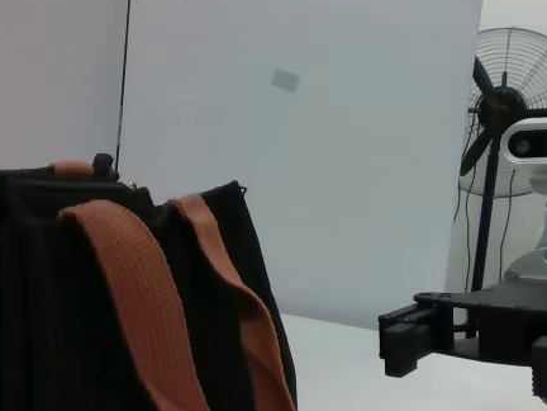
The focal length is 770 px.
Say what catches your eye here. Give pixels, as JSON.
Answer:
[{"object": "bag close", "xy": [34, 325]}]

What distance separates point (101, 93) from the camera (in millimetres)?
869

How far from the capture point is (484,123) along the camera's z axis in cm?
268.5

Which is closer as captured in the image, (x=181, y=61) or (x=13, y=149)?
(x=13, y=149)

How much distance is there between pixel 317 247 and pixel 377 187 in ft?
0.322

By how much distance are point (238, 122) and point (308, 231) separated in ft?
0.484

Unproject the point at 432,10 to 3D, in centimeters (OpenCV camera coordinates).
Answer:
(16.6, -20.3, 80.3)

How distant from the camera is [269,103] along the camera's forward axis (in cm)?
86.4

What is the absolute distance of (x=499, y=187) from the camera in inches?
110.12

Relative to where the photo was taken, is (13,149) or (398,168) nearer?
(13,149)

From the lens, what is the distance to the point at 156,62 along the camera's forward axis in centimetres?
89.6

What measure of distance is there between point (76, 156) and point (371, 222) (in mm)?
329

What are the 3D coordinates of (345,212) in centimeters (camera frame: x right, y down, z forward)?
(8.0, 0.8, 85.6)

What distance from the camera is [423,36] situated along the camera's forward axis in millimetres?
809

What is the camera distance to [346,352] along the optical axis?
0.755 m

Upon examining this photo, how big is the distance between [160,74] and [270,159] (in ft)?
0.540

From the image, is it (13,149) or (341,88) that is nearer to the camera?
(13,149)

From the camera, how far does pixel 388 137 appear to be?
832 millimetres
